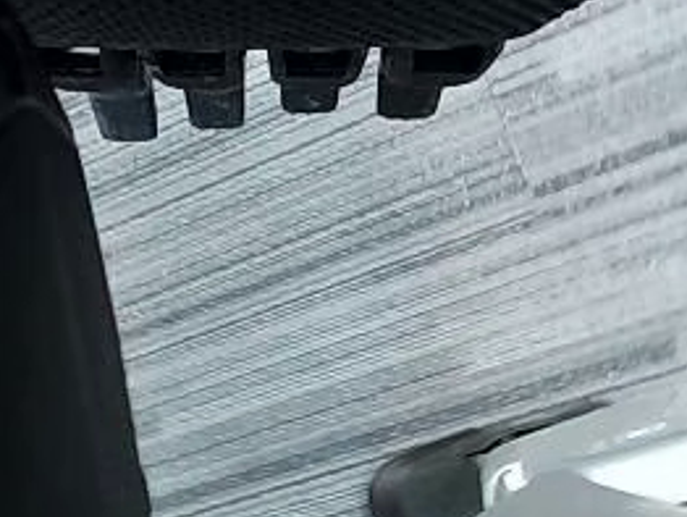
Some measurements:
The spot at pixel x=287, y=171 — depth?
Approx. 0.650 m.
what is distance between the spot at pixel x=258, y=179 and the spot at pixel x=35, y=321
Approx. 0.603 m.
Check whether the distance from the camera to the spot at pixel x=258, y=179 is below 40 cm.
No.
